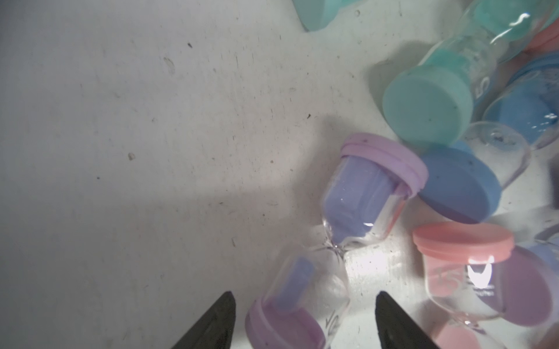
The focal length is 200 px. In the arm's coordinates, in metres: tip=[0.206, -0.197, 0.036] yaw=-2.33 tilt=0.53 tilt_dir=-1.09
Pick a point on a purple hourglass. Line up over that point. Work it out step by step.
Purple hourglass: pixel (357, 199)
Going straight down, the gripper lands at: (282, 271)
Offset right in the image ~ 0.031 m
Offset up in the image ~ 0.043 m
Image right, in the arm's axes = (cos(yaw), sin(yaw)) = (cos(-2.33), sin(-2.33)) = (-0.688, -0.725)
Image up, in the arm's axes = (-sin(yaw), cos(yaw)) = (0.725, -0.688)
Move = offset right * image right + offset up * image up = 0.031 * (-0.688, -0.725) + 0.043 * (0.725, -0.688) = (0.010, -0.052) m
New position = tip + move = (0.206, -0.197) + (0.010, -0.052) = (0.216, -0.249) m
Length of the move = sqrt(0.010**2 + (-0.052)**2) = 0.053 m
Lined up to begin with (within 0.02 m)? 0.053 >= 0.02, so no
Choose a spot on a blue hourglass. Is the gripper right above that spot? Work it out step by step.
Blue hourglass: pixel (453, 187)
Going straight down, the gripper lands at: (282, 271)
Offset right in the image ~ 0.094 m
Offset up in the image ~ 0.048 m
Image right, in the arm's axes = (cos(yaw), sin(yaw)) = (cos(-2.33), sin(-2.33)) = (-0.688, -0.725)
Image up, in the arm's axes = (-sin(yaw), cos(yaw)) = (0.725, -0.688)
Move = offset right * image right + offset up * image up = 0.094 * (-0.688, -0.725) + 0.048 * (0.725, -0.688) = (-0.030, -0.101) m
New position = tip + move = (0.206, -0.197) + (-0.030, -0.101) = (0.176, -0.298) m
Length of the move = sqrt((-0.030)**2 + (-0.101)**2) = 0.105 m
Lined up (within 0.02 m)? 0.105 >= 0.02, so no
